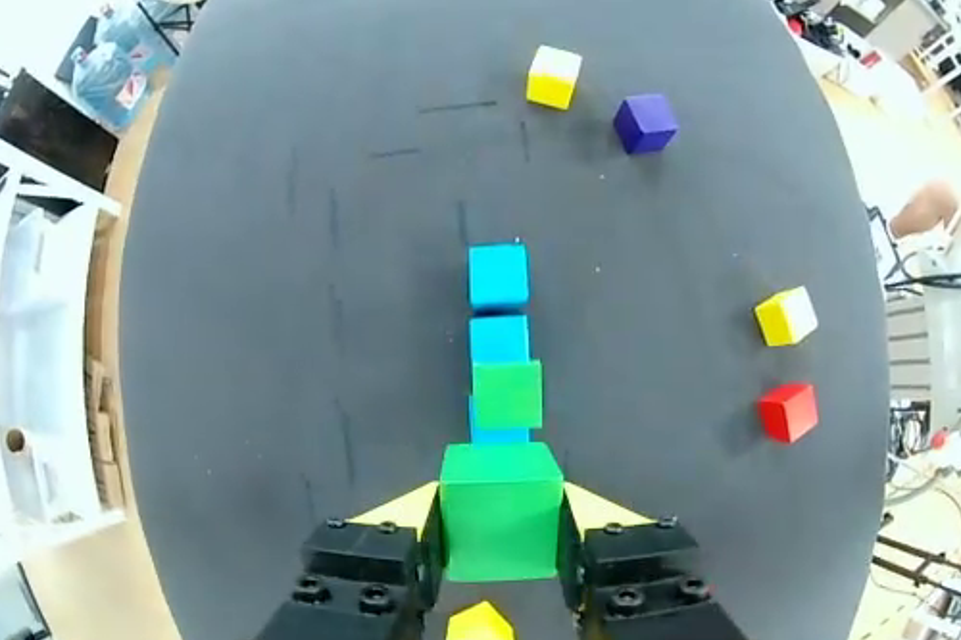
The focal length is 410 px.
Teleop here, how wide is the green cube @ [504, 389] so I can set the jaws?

It measures about 3.0 cm.

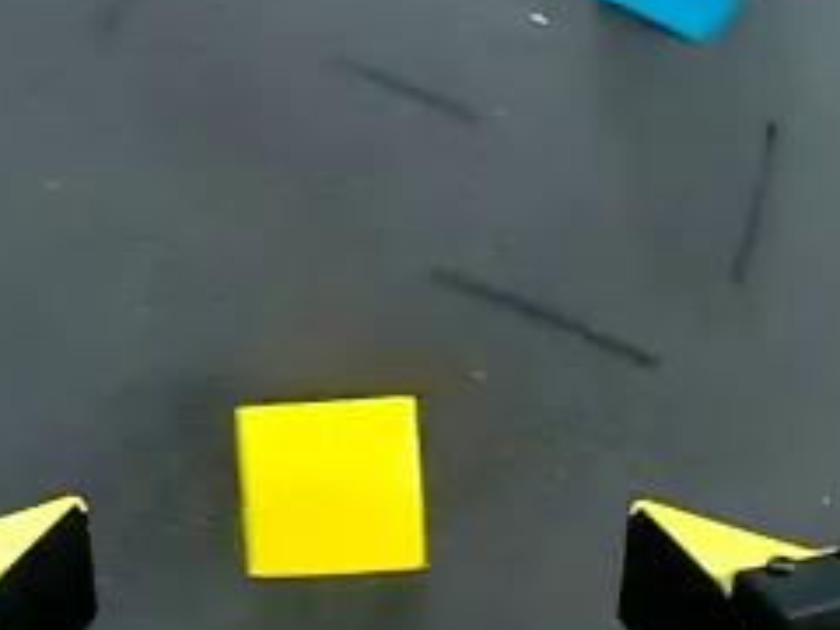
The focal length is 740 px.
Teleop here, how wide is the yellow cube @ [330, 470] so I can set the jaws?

It measures about 3.0 cm.

